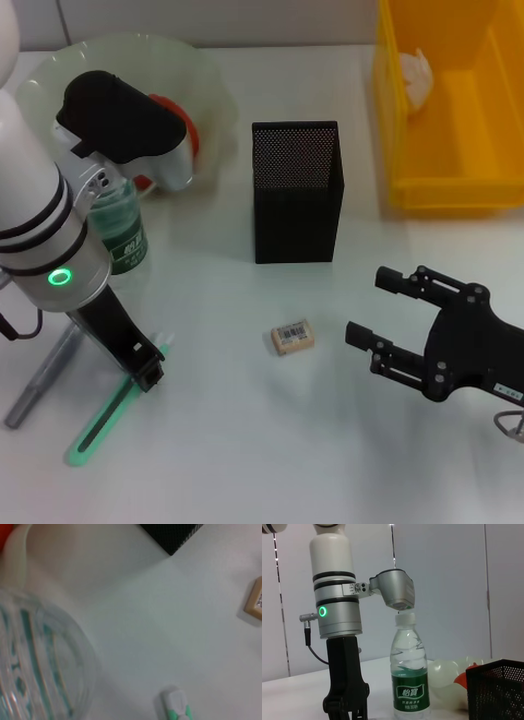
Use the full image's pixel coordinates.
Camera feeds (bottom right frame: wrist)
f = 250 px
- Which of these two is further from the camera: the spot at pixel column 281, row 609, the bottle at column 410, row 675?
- The spot at pixel column 281, row 609
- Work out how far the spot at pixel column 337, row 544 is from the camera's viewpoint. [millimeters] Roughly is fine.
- 324 millimeters
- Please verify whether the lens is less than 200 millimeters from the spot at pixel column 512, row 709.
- No
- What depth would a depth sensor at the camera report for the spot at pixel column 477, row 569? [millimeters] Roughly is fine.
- 646 millimeters
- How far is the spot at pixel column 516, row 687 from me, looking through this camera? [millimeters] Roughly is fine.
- 240 millimeters
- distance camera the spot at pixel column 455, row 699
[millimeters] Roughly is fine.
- 408 millimeters
